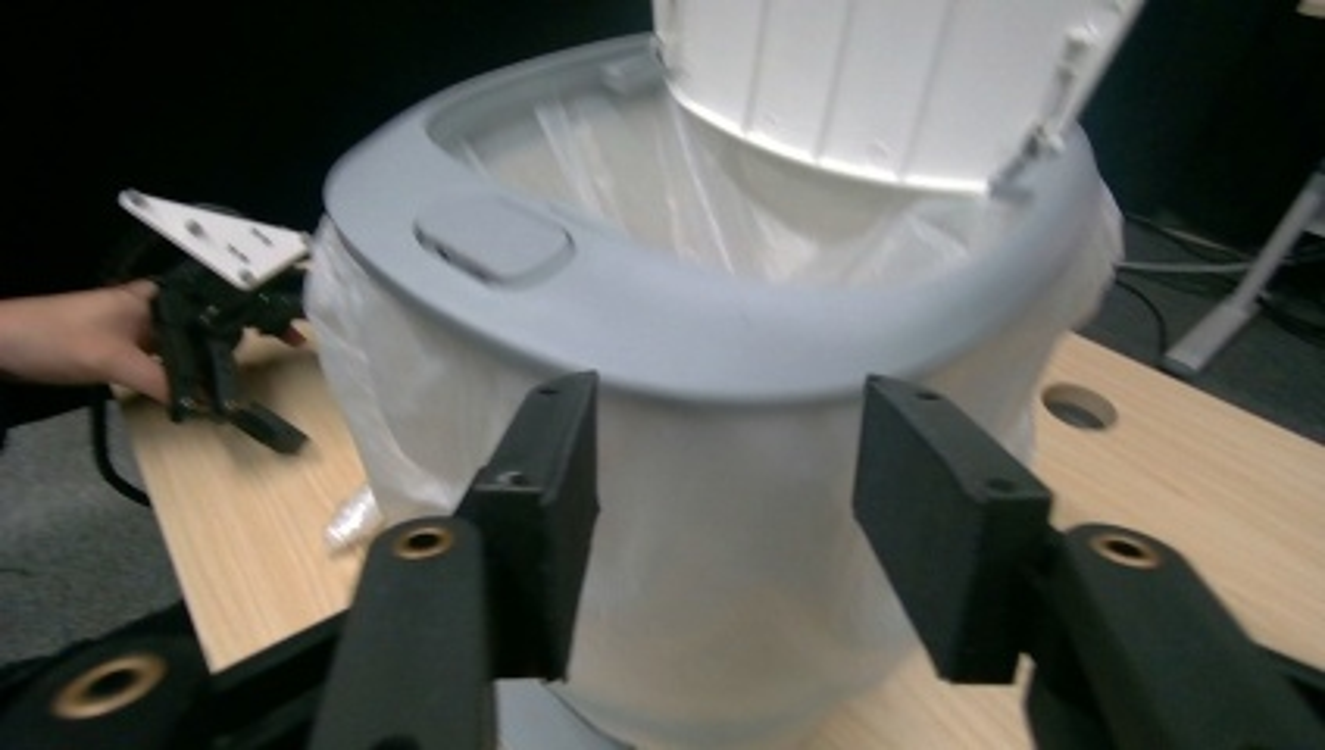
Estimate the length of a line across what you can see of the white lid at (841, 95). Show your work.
True size ≈ 14.8 cm
Edges: (676, 95), (1089, 95)
Apparent size = 1089 − 676 = 413 px
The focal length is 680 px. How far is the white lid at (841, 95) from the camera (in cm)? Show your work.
Depth = focal length × true size ÷ apparent size = 680 × 14.8 ÷ 413 = 24.4 cm
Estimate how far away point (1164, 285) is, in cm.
187.6
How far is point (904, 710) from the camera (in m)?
0.31
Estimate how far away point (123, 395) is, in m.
0.47
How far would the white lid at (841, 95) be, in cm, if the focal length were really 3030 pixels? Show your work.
Depth = focal length × true size ÷ apparent size = 3030 × 14.8 ÷ 413 = 108.6 cm
